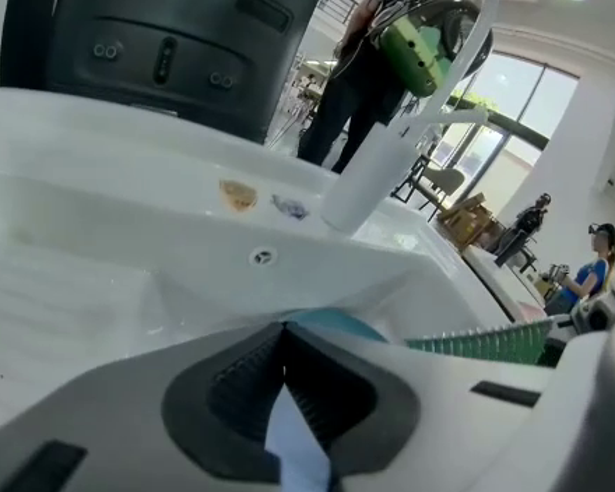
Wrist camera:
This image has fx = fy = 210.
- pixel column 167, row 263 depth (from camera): 0.159m.
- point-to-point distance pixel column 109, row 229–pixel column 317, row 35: 6.169m.
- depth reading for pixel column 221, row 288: 0.202m.
